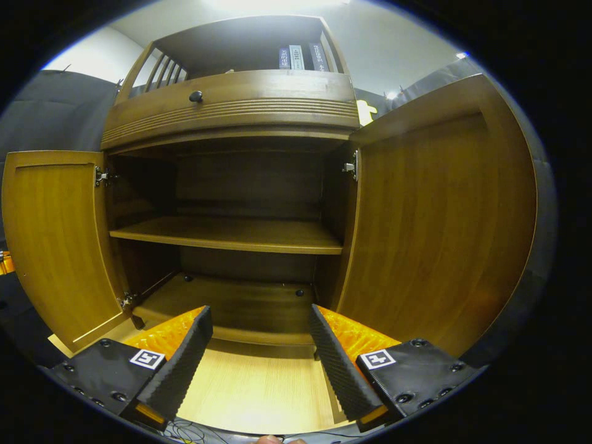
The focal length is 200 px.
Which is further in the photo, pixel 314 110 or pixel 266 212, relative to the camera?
pixel 266 212

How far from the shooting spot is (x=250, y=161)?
0.62m

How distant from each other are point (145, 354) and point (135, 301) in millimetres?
529

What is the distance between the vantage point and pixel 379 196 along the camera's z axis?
22.6cm

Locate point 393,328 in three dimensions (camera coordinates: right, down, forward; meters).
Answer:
(0.110, 0.124, 0.164)

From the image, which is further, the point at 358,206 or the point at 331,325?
the point at 358,206

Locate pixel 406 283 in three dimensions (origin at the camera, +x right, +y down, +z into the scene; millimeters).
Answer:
(109, 64, 161)

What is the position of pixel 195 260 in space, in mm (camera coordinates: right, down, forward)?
(-382, 170, 678)

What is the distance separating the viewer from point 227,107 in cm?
26.9

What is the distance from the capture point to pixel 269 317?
50.5cm

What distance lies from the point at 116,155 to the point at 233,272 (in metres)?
0.60

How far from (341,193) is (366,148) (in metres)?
0.14

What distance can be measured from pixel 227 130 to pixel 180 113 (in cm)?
10.5

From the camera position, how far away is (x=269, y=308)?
550 millimetres

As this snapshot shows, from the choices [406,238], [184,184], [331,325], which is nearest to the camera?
[331,325]

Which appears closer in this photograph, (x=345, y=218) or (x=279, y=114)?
(x=279, y=114)

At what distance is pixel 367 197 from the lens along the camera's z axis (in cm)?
25.9

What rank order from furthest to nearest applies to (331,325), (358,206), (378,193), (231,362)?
(231,362) → (358,206) → (378,193) → (331,325)

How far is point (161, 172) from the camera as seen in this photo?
1.686ft

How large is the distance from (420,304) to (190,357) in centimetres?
18.2

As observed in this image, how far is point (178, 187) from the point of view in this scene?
0.62 metres

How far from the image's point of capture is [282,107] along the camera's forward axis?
27.6 centimetres

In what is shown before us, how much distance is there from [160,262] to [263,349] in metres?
0.47
